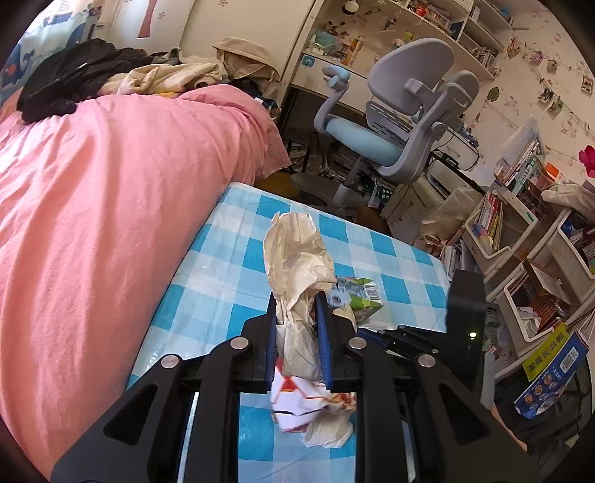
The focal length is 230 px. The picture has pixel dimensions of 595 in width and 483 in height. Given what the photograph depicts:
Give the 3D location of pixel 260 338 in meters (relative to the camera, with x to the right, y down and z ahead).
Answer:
(-0.014, 0.038, 0.083)

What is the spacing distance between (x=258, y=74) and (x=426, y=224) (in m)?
1.044

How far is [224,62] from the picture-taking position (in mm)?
732

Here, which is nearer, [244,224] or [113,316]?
[113,316]

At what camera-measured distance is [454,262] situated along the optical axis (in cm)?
88.9

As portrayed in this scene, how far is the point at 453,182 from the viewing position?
93.7 cm

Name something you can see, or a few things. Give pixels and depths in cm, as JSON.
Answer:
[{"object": "crumpled paper bag", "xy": [298, 267], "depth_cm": 11.7}]

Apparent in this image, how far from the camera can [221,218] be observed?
327mm

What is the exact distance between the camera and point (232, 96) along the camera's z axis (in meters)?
0.574

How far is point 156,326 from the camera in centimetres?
18.5

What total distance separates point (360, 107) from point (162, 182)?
1.105 m

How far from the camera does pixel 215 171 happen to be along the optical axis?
363 millimetres

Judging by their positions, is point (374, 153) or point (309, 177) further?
point (309, 177)

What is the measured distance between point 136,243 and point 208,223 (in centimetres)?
12.5

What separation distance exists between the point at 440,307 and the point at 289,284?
390mm

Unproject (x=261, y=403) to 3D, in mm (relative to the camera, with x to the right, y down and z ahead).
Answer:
(-32, 152, 174)

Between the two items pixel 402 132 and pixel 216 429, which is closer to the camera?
pixel 216 429

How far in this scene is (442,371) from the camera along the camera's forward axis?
55 mm
